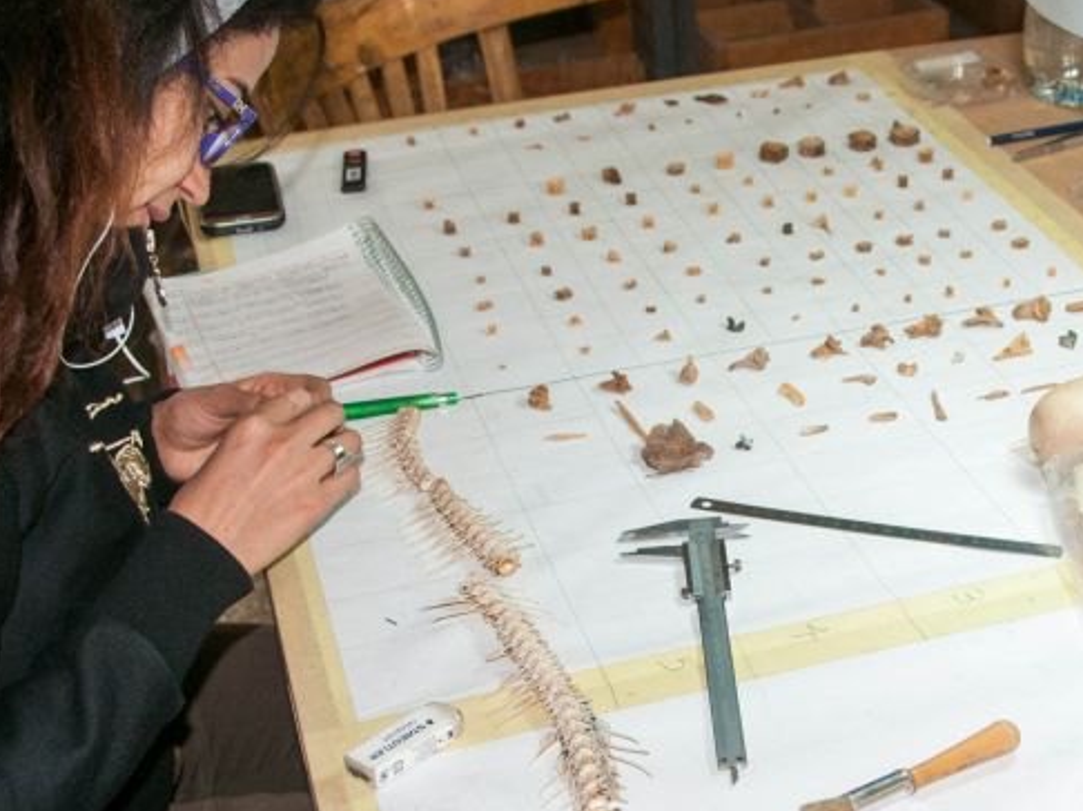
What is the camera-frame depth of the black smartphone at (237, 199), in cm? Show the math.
Edge pixels: (199, 213), (286, 213)
True size across the view: about 9.5 cm
Size in the image = 286 - 199 = 87 px
Focal length: about 1790 px
Depth = focal length * true size / size in the image = 1790 * 9.5 / 87 = 195.5 cm
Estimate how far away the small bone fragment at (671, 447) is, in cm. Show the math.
Edge pixels: (639, 449), (713, 449)
True size across the view: about 6.0 cm
Size in the image = 713 - 639 = 74 px
Depth = focal length * true size / size in the image = 1790 * 6.0 / 74 = 145.1 cm
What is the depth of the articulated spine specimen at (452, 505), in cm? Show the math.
Edge pixels: (393, 417), (506, 577)
True size across the view: about 15.5 cm
Size in the image = sqrt((506 - 393)^2 + (577 - 417)^2) = 196 px
Depth = focal length * true size / size in the image = 1790 * 15.5 / 196 = 141.6 cm
